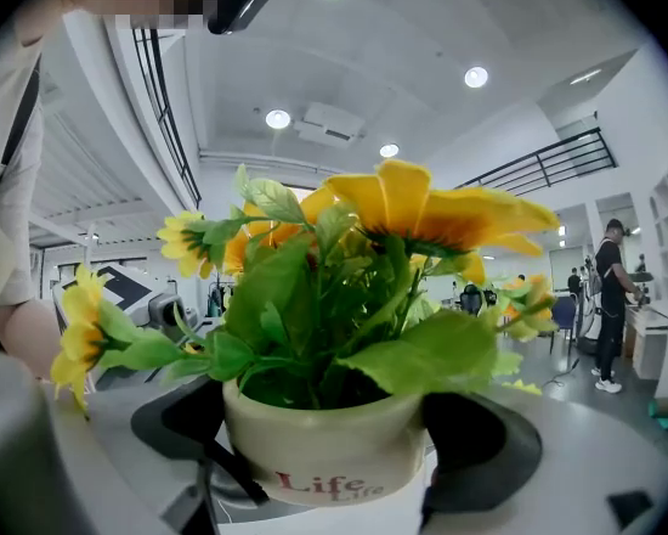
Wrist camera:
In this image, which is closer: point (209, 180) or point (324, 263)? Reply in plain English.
Point (324, 263), it seems.
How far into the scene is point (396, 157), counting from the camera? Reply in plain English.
Roughly 4.93 m from the viewpoint.
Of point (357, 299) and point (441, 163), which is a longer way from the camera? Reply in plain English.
Point (441, 163), I'd say.
